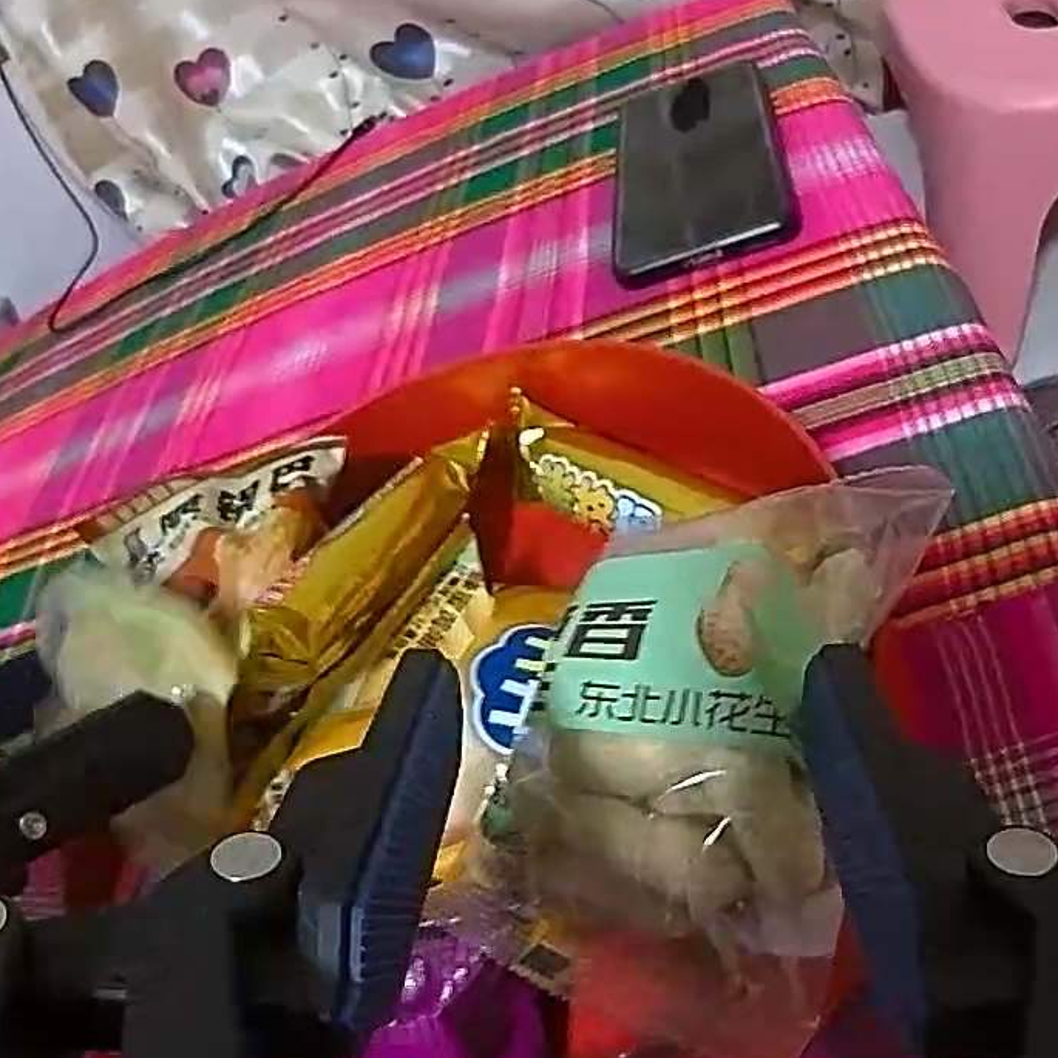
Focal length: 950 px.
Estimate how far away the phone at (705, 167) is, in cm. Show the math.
Actual size ≈ 7.6 cm
Edges: (615, 196), (780, 144)
Size in pixels = sqrt((780 - 615)^2 + (196 - 144)^2) = 173 px
Depth = focal length * actual size / size in pixels = 950 * 7.6 / 173 = 41.7 cm
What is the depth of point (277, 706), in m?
0.196
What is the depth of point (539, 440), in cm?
26.2
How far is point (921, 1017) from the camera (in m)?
0.064
